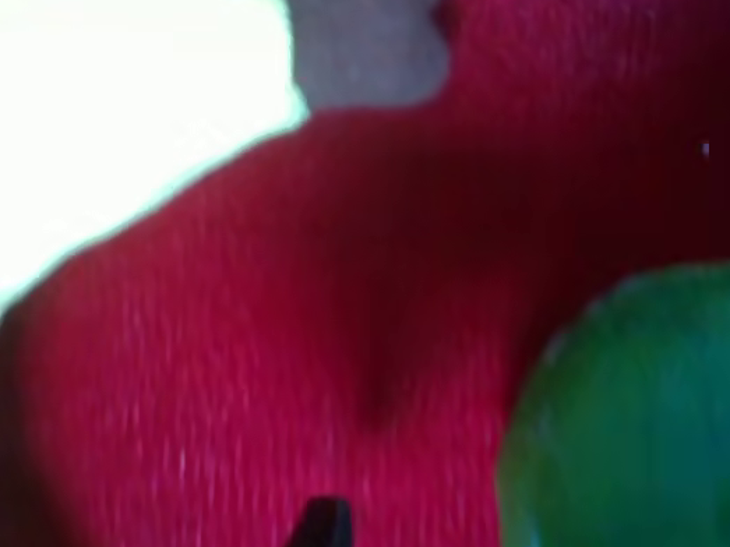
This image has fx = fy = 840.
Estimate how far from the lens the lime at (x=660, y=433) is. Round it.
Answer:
approx. 4 in
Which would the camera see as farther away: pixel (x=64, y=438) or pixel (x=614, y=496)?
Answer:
pixel (x=64, y=438)
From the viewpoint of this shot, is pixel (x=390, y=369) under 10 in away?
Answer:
yes
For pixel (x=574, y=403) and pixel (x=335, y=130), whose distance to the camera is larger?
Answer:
pixel (x=335, y=130)
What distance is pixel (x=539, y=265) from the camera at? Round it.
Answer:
approx. 6 in
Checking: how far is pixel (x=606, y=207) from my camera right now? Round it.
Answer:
approx. 6 in
